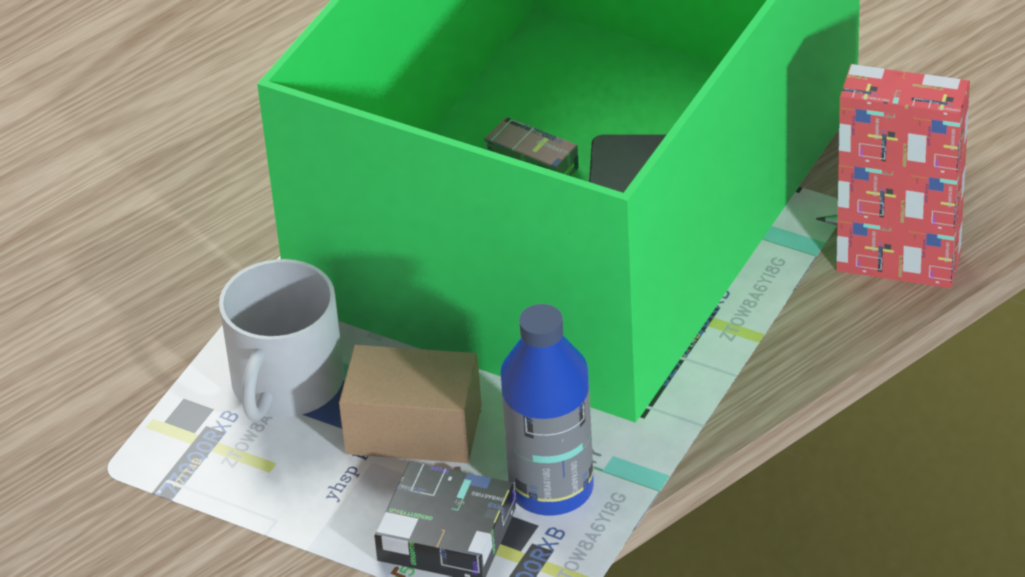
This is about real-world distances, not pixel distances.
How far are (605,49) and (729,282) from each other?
30.1 centimetres

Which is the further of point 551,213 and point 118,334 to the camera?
point 118,334

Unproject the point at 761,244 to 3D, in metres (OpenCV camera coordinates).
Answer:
(0.193, -0.034, 2.613)

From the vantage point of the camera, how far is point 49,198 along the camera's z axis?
8.847 feet

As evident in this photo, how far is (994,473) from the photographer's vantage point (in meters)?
3.55

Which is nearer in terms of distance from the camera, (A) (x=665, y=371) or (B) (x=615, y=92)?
(A) (x=665, y=371)

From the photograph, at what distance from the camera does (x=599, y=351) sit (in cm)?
244.8

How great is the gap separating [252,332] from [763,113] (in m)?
0.42

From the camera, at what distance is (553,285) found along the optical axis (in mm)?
2426

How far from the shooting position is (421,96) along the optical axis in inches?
105.79

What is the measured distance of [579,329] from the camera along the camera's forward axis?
2.44 metres

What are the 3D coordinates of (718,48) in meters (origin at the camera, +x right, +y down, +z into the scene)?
(0.168, -0.196, 2.759)

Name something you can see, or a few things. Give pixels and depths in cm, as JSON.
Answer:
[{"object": "bottle", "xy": [547, 417], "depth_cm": 234.8}]

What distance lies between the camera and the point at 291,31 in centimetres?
283.4

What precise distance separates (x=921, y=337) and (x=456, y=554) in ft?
1.37

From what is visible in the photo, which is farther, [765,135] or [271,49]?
[271,49]

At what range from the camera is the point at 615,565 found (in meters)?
3.49

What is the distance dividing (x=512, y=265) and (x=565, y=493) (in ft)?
0.56
